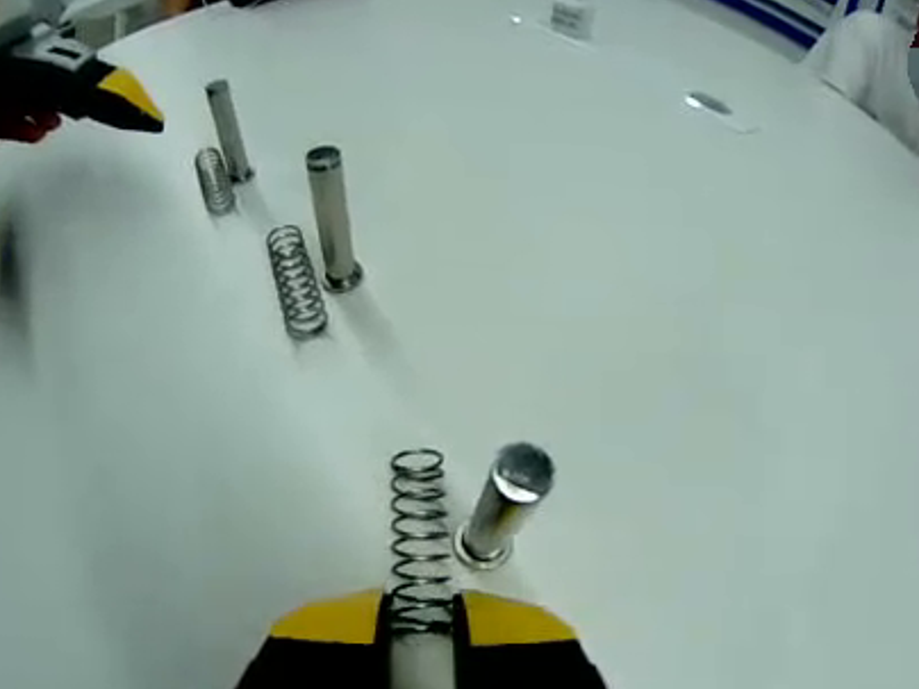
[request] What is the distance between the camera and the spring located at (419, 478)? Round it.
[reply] 14 centimetres
